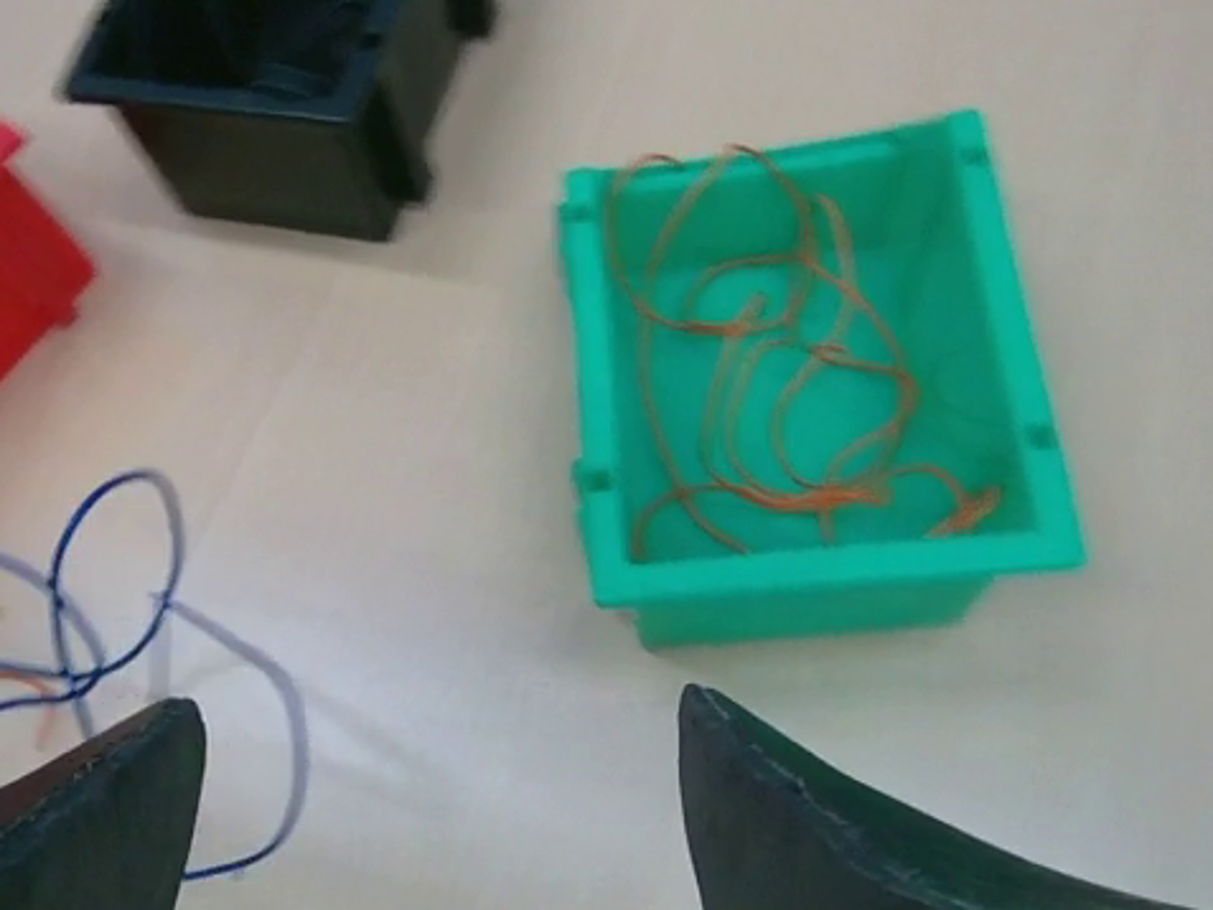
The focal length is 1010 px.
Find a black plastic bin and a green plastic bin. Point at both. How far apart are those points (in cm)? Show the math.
Black plastic bin: at (278, 95), depth ~ 33.7 cm
Green plastic bin: at (916, 191), depth ~ 31.8 cm
Difference in the image plane ~ 21.1 cm
Depth difference = 33.7 - 31.8 = 1.9 cm
Distance = sqrt(difference in the image plane**2 + depth difference**2) = sqrt(21.1**2 + 1.9**2) = 21.2 cm
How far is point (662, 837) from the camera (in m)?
0.313
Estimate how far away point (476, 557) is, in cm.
35.5
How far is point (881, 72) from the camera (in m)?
0.387
